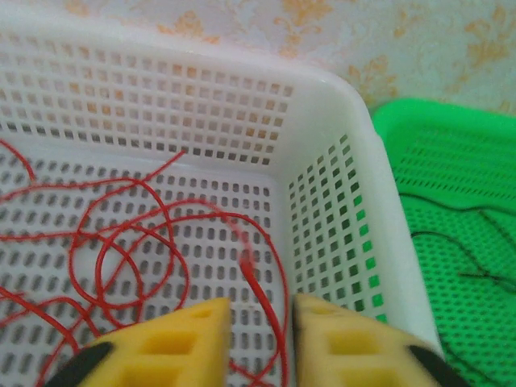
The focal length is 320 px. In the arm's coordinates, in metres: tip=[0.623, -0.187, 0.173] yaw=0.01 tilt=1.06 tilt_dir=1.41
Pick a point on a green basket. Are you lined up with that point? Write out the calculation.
Green basket: pixel (452, 153)
Where the gripper would land, going straight down: (200, 362)
Error right in the image: about 0.211 m
Error up in the image: about 0.172 m
Image right, in the arm's axes = (cos(yaw), sin(yaw)) = (cos(0.01), sin(0.01)) = (1.000, 0.010)
Image up, in the arm's axes = (-sin(yaw), cos(yaw)) = (-0.010, 1.000)
Move = error right * image right + error up * image up = 0.211 * (1.000, 0.010) + 0.172 * (-0.010, 1.000) = (0.209, 0.174) m
New position = tip + move = (0.623, -0.187) + (0.209, 0.174) = (0.832, -0.013) m
Length of the move = sqrt(0.209^2 + 0.174^2) = 0.272 m
Lined up (within 0.02 m)? 0.272 >= 0.02, so no
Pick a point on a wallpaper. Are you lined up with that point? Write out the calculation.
Wallpaper: pixel (443, 50)
Where the gripper would land, going straight down: (200, 362)
Error right in the image: about 0.142 m
Error up in the image: about 0.192 m
Image right, in the arm's axes = (cos(yaw), sin(yaw)) = (cos(0.01), sin(0.01)) = (1.000, 0.010)
Image up, in the arm's axes = (-sin(yaw), cos(yaw)) = (-0.010, 1.000)
Move = error right * image right + error up * image up = 0.142 * (1.000, 0.010) + 0.192 * (-0.010, 1.000) = (0.140, 0.193) m
New position = tip + move = (0.623, -0.187) + (0.140, 0.193) = (0.763, 0.006) m
Length of the move = sqrt(0.140^2 + 0.193^2) = 0.238 m
Lined up (within 0.02 m)? 0.238 >= 0.02, so no
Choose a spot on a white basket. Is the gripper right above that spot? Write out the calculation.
White basket: pixel (101, 100)
Where the gripper would land, going straight down: (200, 362)
Error right in the image: about -0.098 m
Error up in the image: about 0.171 m
Image right, in the arm's axes = (cos(yaw), sin(yaw)) = (cos(0.01), sin(0.01)) = (1.000, 0.010)
Image up, in the arm's axes = (-sin(yaw), cos(yaw)) = (-0.010, 1.000)
Move = error right * image right + error up * image up = -0.098 * (1.000, 0.010) + 0.171 * (-0.010, 1.000) = (-0.100, 0.170) m
New position = tip + move = (0.623, -0.187) + (-0.100, 0.170) = (0.523, -0.017) m
Length of the move = sqrt((-0.100)^2 + 0.170^2) = 0.197 m
Lined up (within 0.02 m)? 0.197 >= 0.02, so no
